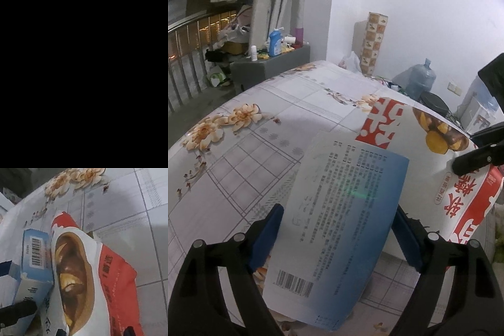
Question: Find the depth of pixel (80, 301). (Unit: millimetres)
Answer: Roughly 110 millimetres.

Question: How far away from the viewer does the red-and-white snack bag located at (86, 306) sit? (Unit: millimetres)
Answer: It's about 107 millimetres away.

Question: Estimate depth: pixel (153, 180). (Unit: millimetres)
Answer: Looks like 259 millimetres.

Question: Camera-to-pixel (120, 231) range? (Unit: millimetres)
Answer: Roughly 241 millimetres.

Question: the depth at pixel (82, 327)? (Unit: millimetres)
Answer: That's 99 millimetres.

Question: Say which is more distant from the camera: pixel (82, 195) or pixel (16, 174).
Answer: The more distant is pixel (16, 174).

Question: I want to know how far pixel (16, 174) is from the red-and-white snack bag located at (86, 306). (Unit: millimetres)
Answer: Close to 2610 millimetres.

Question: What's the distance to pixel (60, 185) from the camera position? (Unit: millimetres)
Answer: About 409 millimetres.

